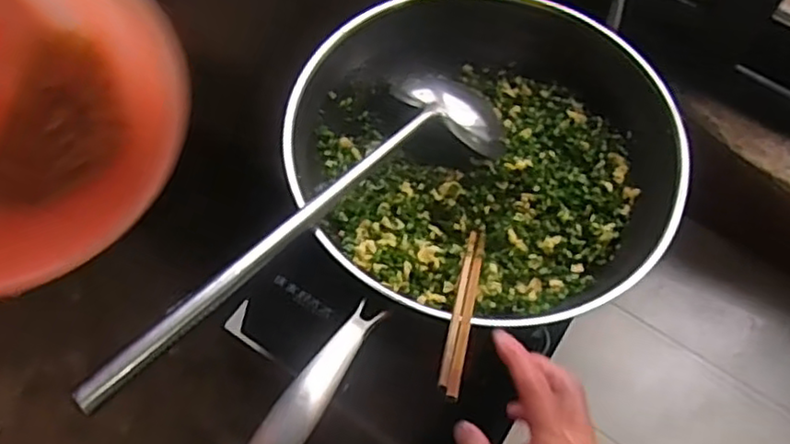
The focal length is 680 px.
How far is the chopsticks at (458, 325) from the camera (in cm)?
52.7
